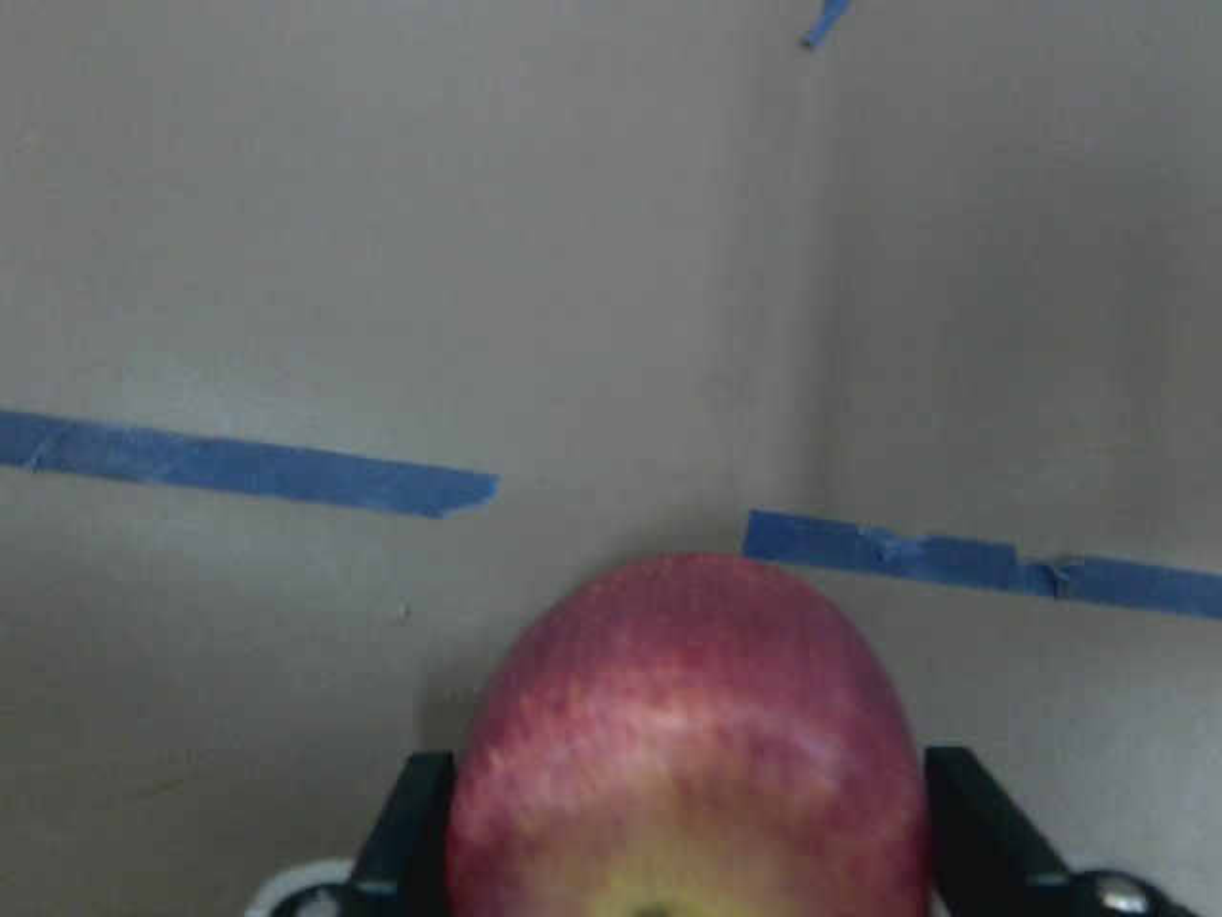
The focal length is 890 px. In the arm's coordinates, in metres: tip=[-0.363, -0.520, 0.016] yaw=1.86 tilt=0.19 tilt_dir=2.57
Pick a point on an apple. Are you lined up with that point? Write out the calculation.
Apple: at (690, 744)
Where the gripper would land: (684, 779)
Offset right in the picture ≈ -0.008 m
Offset up in the picture ≈ 0.020 m
Picture right, in the arm's axes = (cos(yaw), sin(yaw)) = (cos(1.86), sin(1.86)) = (-0.285, 0.958)
Picture up, in the arm's axes = (-sin(yaw), cos(yaw)) = (-0.958, -0.285)
Move = offset right × picture right + offset up × picture up = -0.008 × (-0.285, 0.958) + 0.020 × (-0.958, -0.285) = (-0.017, -0.013) m
New position = tip + move = (-0.363, -0.520) + (-0.017, -0.013) = (-0.380, -0.533) m
Distance to move = √((-0.017)² + (-0.013)²) = 0.021 m
Lined up (within 0.02 m)? 0.021 ≥ 0.02, so no
